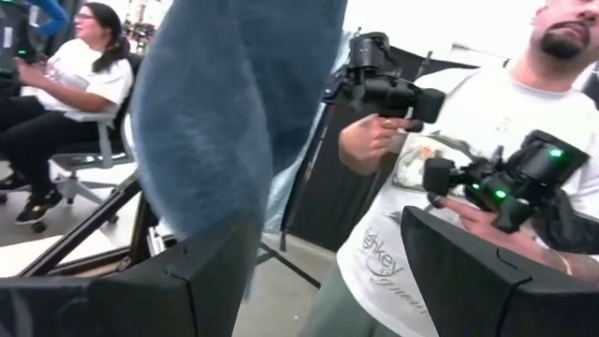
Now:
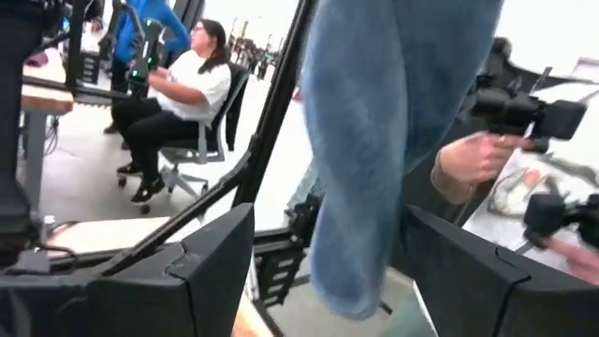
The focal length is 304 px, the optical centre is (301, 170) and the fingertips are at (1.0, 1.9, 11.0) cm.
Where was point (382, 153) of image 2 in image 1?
[225, 170]
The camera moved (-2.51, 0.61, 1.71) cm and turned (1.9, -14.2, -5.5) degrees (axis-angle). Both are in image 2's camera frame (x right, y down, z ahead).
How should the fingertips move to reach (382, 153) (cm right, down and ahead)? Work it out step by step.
Same point in image 1: (225, 170)
Lens distortion: small
Without the rotation = (225, 170) rotated by (-1.9, 14.2, 5.5) degrees = (302, 176)
Disparity in x = 302 - 382 = -80 px
Pixels from centre = 302 - 301 = 1 px
Depth = (focal length * move right - pixels from centre * move ahead) / disparity = (304 * (-2.51) - 1 * 1.71) / (-80) = (-763.04 - 1.71) / (-80) = -764.75 / (-80) = 9.6 cm
Right of the camera = (x - centre x) * depth / focal length = (382 - 301) * 9.6 / 304 = 2.6 cm
Down from the camera = (y - centre y) * depth / focal length = (153 - 170) * 9.6 / 304 = -0.5 cm
From the fingertips = (right, down, depth) - fingertips = (2.6, -0.5, 9.6) - (1.0, 1.9, 11.0) = (1.6, -2.4, -1.4) cm
Between the fingers? no
